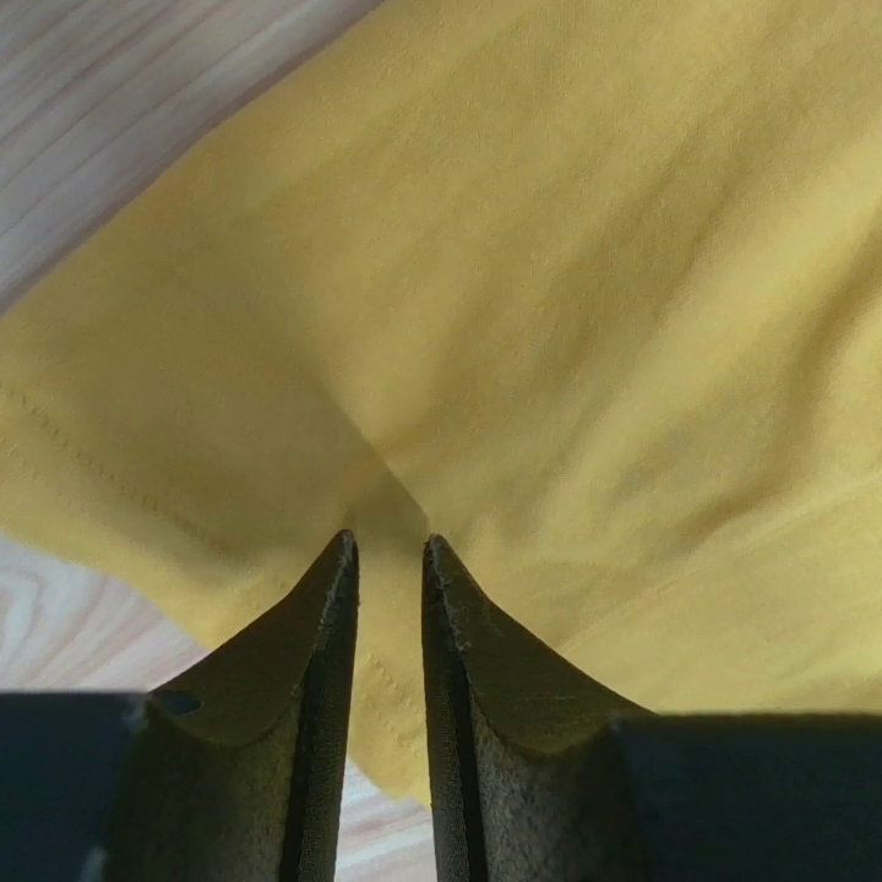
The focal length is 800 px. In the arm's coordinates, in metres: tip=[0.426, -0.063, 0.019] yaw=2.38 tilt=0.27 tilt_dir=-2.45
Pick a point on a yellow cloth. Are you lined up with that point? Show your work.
Yellow cloth: at (652, 292)
Where the gripper would land: (388, 536)
Error right in the image ≈ 0.041 m
Error up in the image ≈ 0.050 m
Image right, in the arm's axes = (cos(yaw), sin(yaw)) = (cos(2.38), sin(2.38)) = (-0.724, 0.690)
Image up, in the arm's axes = (-sin(yaw), cos(yaw)) = (-0.690, -0.724)
Move = error right * image right + error up * image up = 0.041 * (-0.724, 0.690) + 0.050 * (-0.690, -0.724) = (-0.064, -0.008) m
Target = tip + move = (0.426, -0.063) + (-0.064, -0.008) = (0.362, -0.071) m
Length of the move = sqrt((-0.064)^2 + (-0.008)^2) = 0.064 m
Lined up (within 0.02 m)? 0.064 >= 0.02, so no
